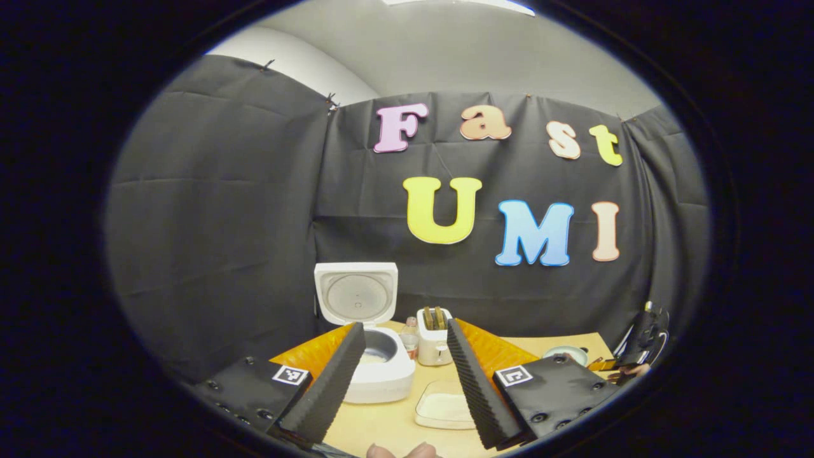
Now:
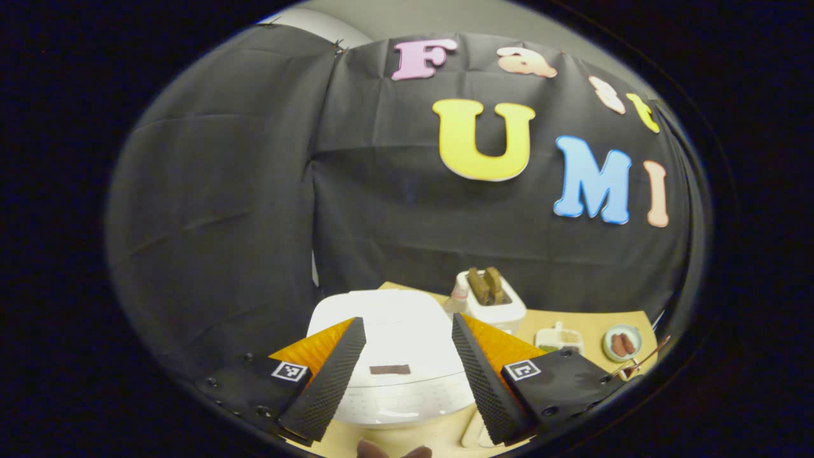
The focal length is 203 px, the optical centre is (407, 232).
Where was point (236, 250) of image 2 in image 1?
[259, 289]
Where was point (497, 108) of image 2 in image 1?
[452, 183]
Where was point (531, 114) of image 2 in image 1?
[479, 185]
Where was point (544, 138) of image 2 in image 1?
[490, 204]
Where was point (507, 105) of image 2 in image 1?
[460, 180]
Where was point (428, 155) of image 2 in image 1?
[400, 224]
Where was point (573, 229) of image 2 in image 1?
[515, 274]
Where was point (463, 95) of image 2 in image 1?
[427, 169]
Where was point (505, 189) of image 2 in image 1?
[459, 246]
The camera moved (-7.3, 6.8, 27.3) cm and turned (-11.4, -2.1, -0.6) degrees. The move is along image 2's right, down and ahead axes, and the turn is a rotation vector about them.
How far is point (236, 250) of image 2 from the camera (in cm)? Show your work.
In image 1: (259, 289)
Lens distortion: too large to triangulate
Estimated depth ~ 50.8 cm
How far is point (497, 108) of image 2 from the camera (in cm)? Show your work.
In image 1: (452, 183)
Lens distortion: too large to triangulate
Estimated depth ~ 51.7 cm
